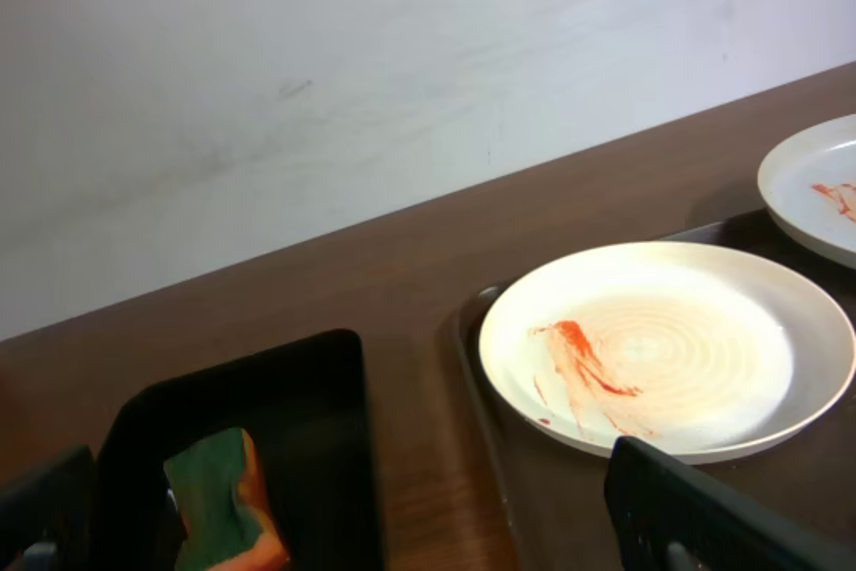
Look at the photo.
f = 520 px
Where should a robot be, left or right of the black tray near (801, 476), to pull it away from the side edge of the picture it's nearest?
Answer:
Left.
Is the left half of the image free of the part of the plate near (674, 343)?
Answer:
Yes.
